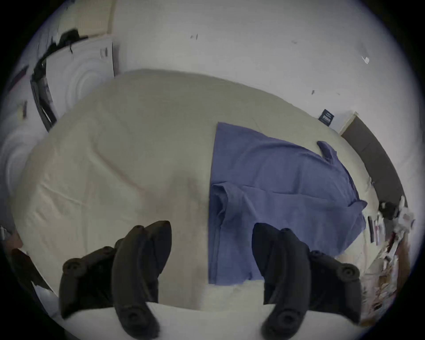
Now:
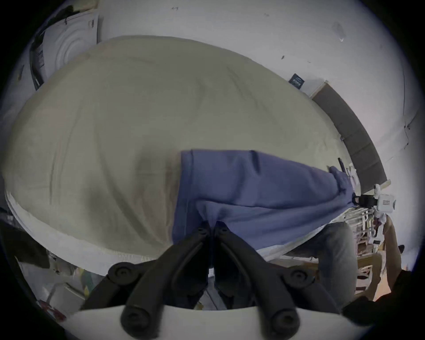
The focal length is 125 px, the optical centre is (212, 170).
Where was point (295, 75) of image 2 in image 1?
[325, 111]
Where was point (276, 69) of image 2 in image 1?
[305, 107]
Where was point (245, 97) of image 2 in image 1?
[281, 203]
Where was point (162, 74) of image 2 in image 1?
[176, 181]
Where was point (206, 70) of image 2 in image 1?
[235, 158]
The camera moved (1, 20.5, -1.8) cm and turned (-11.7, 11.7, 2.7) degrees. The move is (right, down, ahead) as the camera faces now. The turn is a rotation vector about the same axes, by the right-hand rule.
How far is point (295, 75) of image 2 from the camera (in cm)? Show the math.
Same point in image 1: (325, 111)
Lens distortion: too large to triangulate
Estimated depth ≈ 84.6 cm
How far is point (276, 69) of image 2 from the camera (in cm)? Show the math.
Same point in image 1: (305, 107)
Lens distortion: too large to triangulate
Estimated depth ≈ 83.1 cm
